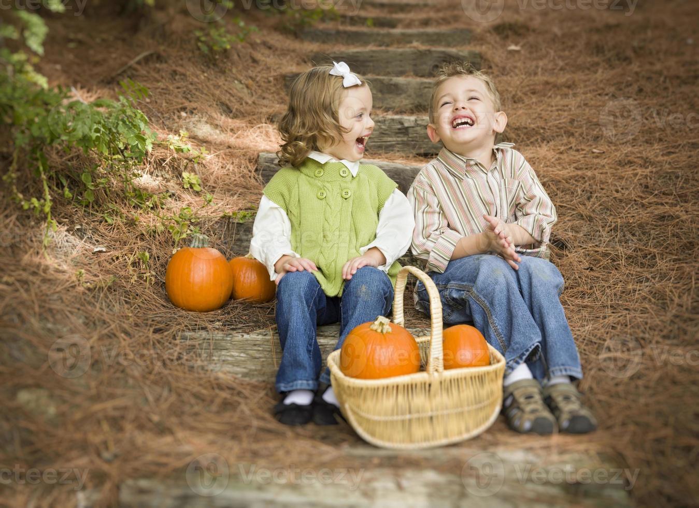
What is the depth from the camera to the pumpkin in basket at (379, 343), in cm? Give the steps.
Opposite edges: (340, 350), (419, 350)
Physical size across the line of sight ≈ 27.9 cm
Size in pixels = 419 − 340 = 79 px
Focal length ≈ 530 px
Depth = focal length × physical size ÷ size in pixels = 530 × 27.9 ÷ 79 = 187.2 cm
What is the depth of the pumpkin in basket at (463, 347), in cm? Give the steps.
Opposite edges: (442, 351), (489, 351)
Physical size across the line of sight ≈ 17.1 cm
Size in pixels = 489 − 442 = 47 px
Depth = focal length × physical size ÷ size in pixels = 530 × 17.1 ÷ 47 = 192.8 cm
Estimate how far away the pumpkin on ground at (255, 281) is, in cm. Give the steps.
Opposite edges: (249, 254), (250, 302)
Physical size across the line of sight ≈ 24.4 cm
Size in pixels = √((250 − 249)² + (302 − 254)²) = 48 px
Depth = focal length × physical size ÷ size in pixels = 530 × 24.4 ÷ 48 = 269.4 cm
